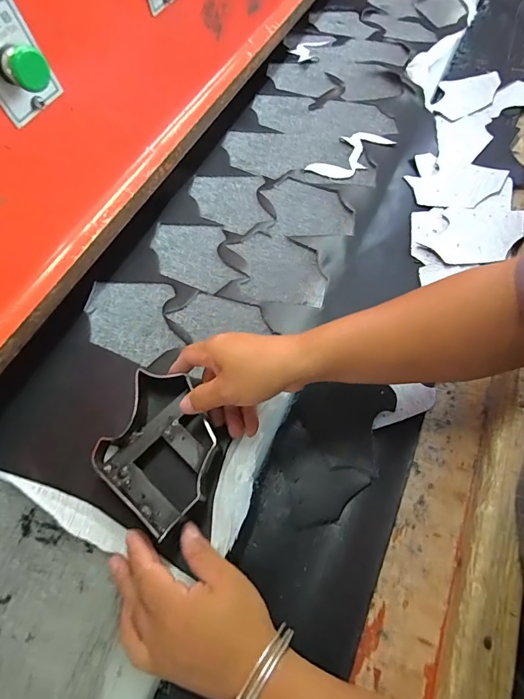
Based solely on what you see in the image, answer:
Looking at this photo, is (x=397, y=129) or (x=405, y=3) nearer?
(x=397, y=129)

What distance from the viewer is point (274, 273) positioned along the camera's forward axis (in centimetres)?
49.6

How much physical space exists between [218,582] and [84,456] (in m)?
0.183

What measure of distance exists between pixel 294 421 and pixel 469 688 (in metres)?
0.245

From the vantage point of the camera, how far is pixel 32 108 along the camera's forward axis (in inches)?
14.00

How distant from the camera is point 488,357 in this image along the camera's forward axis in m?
0.333

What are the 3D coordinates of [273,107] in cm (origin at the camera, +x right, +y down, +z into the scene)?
(1.9, -40.8, 63.1)

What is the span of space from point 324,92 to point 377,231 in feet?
1.022

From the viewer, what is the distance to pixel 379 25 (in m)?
0.703

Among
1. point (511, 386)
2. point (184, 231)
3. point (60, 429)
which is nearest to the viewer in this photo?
point (511, 386)

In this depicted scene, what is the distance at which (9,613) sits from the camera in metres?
0.384

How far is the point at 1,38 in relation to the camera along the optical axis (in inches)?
12.34

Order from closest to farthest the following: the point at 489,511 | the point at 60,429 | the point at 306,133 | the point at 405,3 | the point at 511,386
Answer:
1. the point at 489,511
2. the point at 511,386
3. the point at 60,429
4. the point at 306,133
5. the point at 405,3

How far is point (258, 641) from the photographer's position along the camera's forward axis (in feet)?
1.074

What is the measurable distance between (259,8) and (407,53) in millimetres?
279

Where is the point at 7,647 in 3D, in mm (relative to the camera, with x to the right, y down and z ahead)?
(-201, 233, 373)

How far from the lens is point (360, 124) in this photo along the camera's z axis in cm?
59.8

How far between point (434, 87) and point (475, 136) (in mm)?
152

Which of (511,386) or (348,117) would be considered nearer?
(511,386)

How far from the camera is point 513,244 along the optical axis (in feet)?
1.565

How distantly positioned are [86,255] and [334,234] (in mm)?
297

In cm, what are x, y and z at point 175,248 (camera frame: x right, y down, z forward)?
(-11.3, -13.6, 52.8)

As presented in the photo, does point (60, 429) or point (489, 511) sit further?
point (60, 429)
